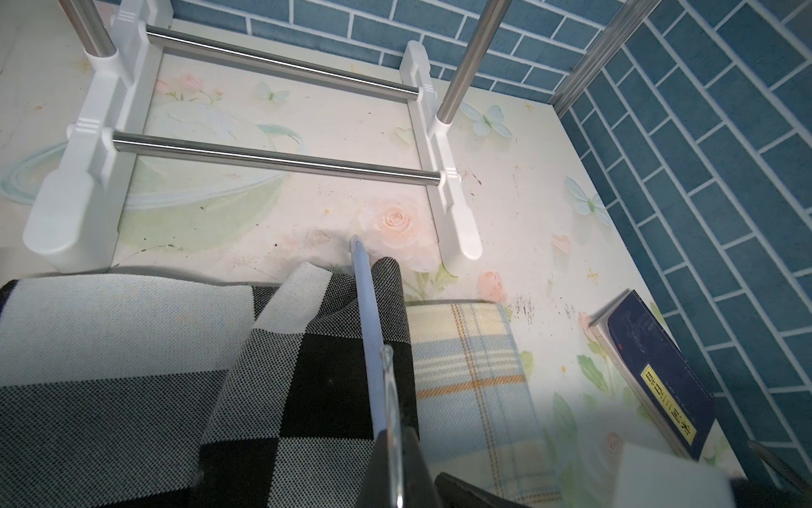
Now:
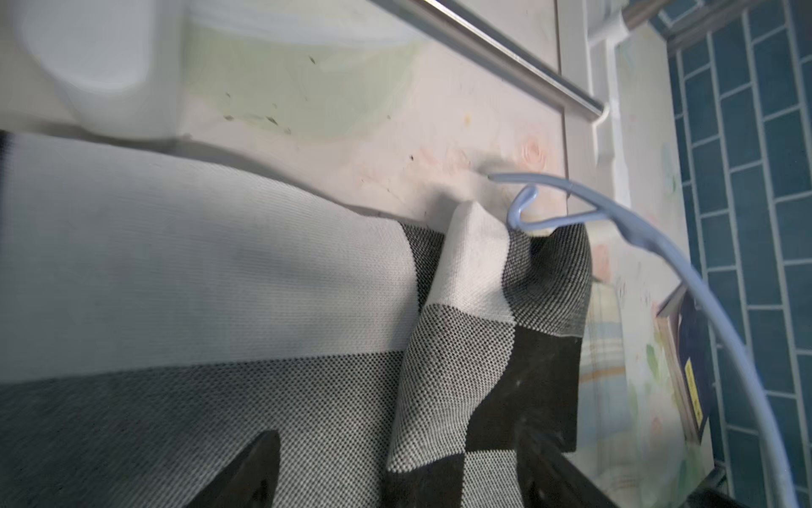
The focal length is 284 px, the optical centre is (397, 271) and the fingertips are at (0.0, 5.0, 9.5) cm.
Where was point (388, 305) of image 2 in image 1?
[229, 338]
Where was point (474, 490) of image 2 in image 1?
[288, 469]
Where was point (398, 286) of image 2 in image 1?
[237, 325]
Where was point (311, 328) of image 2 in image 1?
[165, 356]
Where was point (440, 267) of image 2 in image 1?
[265, 307]
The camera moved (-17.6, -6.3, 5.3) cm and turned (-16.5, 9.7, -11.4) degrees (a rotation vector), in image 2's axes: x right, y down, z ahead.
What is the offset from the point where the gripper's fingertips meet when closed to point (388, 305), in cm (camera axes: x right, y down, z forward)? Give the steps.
Match in image 1: (229, 338)
Lens distortion: small
Without the rotation = (229, 338) rotated by (16.5, -9.7, 11.4) degrees = (155, 215)
Shift in x = 155 − 388 = -233 px
Pixels from centre = 155 − 397 = -242 px
Depth = (focal length × move right − pixels from centre × move ahead) / shift = (284 × (-17.6) − (-242) × 5.3) / (-233) = (-4998.4 − (-1282.6)) / (-233) = -3715.8 / (-233) = 15.9 cm
Right of the camera ≈ -0.5 cm
Down from the camera ≈ 1.7 cm
From the fingertips = (right, down, depth) − fingertips = (-0.5, 1.7, 15.9) − (0.0, 5.0, 9.5) = (-0.5, -3.3, 6.4) cm
Is that point where the fingertips would close? no
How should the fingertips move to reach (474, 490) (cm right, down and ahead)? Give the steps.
Match in image 1: (288, 469)
Lens distortion: small
Without the rotation = (288, 469) rotated by (16.5, -9.7, 11.4) degrees = (219, 350)
Shift in x = 219 − 474 = -255 px
Pixels from centre = 219 − 397 = -178 px
Depth = (focal length × move right − pixels from centre × move ahead) / shift = (284 × (-17.6) − (-178) × 5.3) / (-255) = (-4998.4 − (-943.4)) / (-255) = -4055 / (-255) = 15.9 cm
Right of the camera ≈ 4.4 cm
Down from the camera ≈ 11.4 cm
From the fingertips = (right, down, depth) − fingertips = (4.4, 11.4, 15.9) − (0.0, 5.0, 9.5) = (4.4, 6.4, 6.4) cm
Is that point where the fingertips would close? no
